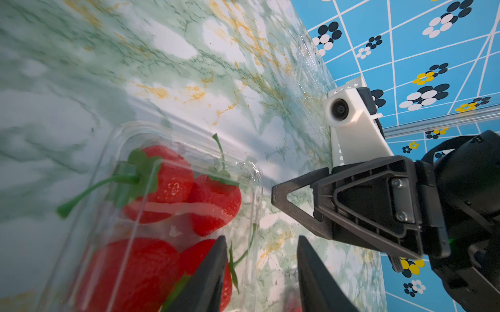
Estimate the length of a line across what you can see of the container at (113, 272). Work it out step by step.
Actual size ≈ 14.2 cm
Opposite edges: (69, 214), (256, 227)
Size in pixels = √((256 − 69)² + (227 − 214)²) = 187 px
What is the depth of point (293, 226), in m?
0.240
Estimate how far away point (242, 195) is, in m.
0.179
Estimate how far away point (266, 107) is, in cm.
23.7
